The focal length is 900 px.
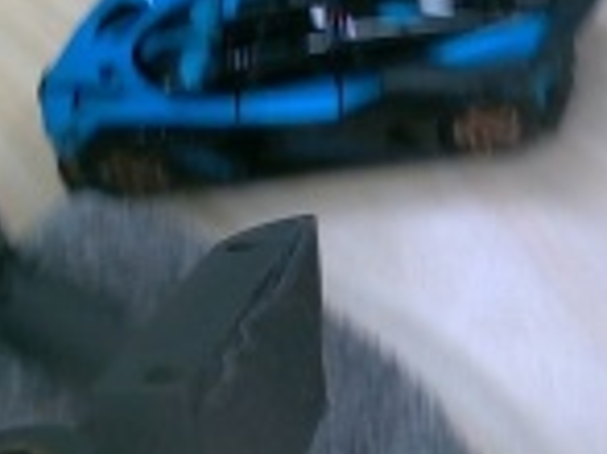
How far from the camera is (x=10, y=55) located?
0.298m

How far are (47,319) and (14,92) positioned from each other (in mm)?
120

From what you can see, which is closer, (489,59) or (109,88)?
(489,59)

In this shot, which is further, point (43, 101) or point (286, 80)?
point (43, 101)

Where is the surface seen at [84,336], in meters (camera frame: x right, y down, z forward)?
(-0.040, 0.021, 0.187)

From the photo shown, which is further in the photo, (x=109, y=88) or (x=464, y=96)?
(x=109, y=88)

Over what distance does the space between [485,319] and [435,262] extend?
0.020 m

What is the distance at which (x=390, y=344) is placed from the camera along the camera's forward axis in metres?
0.202

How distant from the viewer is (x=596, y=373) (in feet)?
0.594

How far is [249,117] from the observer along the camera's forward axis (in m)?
0.219

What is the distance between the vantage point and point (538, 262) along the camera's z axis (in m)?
0.200

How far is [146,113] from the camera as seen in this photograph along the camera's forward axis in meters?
0.230

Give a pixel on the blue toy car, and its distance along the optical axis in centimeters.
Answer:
(328,39), 21.5 centimeters

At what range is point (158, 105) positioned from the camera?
0.758 feet

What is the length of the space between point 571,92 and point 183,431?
6.86 inches

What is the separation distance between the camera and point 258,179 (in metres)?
0.238

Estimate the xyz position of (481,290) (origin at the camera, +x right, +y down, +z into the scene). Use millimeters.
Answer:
(40, 15, 201)
